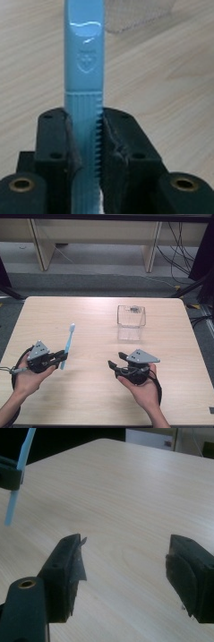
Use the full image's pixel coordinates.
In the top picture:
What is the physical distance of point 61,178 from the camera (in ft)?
0.224

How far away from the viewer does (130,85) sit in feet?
0.918

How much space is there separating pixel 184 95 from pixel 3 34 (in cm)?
18.1

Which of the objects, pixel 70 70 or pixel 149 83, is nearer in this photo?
pixel 70 70

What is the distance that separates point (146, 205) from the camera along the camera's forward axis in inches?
2.87

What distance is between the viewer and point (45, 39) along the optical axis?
1.016ft

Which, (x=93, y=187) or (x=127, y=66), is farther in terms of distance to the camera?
(x=127, y=66)

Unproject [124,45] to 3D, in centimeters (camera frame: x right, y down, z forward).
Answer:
(1.6, -6.1, 32.5)

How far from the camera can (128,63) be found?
11.99 inches

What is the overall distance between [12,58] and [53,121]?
0.697ft

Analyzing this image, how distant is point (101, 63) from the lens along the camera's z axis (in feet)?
0.281

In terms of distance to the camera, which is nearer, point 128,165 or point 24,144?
point 128,165

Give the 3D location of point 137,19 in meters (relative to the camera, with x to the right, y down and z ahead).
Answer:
(0.031, -0.094, 0.350)

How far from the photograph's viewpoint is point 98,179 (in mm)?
94

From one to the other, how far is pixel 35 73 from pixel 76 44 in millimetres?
194

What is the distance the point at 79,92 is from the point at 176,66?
0.242 meters

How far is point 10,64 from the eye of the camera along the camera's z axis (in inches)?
10.68
